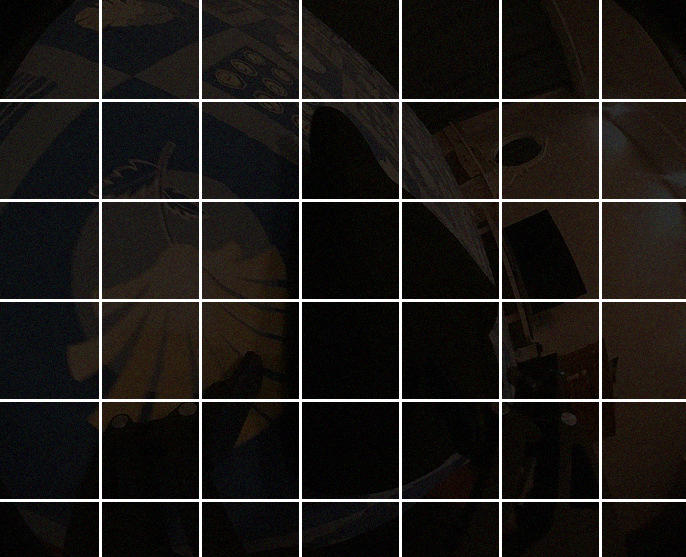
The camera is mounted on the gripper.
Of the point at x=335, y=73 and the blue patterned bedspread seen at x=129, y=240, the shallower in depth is the blue patterned bedspread seen at x=129, y=240.
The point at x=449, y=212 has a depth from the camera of 67.1 cm.
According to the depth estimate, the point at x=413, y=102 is 244.5 cm from the camera.
